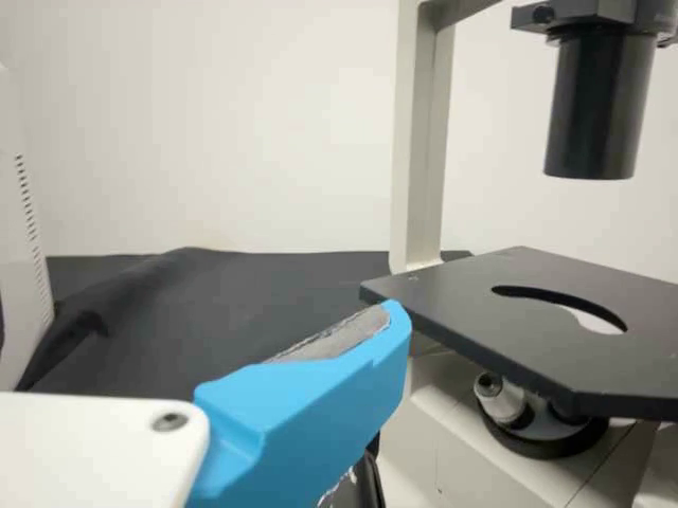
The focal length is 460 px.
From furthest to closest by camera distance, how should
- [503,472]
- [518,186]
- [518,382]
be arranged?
1. [518,186]
2. [503,472]
3. [518,382]

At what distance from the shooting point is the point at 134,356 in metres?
0.674

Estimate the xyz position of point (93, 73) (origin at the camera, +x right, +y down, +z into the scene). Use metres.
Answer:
(-0.638, -0.467, 1.212)

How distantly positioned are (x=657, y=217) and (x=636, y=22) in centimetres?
96.2

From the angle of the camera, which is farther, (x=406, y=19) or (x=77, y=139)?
(x=77, y=139)

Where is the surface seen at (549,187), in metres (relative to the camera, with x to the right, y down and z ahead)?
(0.526, -0.164, 1.166)

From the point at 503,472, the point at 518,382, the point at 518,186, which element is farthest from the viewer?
the point at 518,186

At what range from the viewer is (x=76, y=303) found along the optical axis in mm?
735

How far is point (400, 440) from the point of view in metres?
0.383

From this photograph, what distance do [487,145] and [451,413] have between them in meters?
0.955

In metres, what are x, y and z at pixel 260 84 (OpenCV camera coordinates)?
(-0.206, -0.438, 1.201)

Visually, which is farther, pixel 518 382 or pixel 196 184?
pixel 196 184

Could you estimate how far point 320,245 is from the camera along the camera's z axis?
133.2 cm

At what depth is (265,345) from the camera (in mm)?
709

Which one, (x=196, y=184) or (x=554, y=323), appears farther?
(x=196, y=184)

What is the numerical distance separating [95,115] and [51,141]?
0.146 meters

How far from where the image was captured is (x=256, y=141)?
1.243 m

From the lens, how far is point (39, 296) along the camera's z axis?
0.644 meters

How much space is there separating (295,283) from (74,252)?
0.765 metres

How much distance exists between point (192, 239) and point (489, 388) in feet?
3.899

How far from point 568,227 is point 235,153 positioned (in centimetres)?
88.4

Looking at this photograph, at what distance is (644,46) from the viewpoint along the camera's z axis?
238 mm

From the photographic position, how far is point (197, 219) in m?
1.318
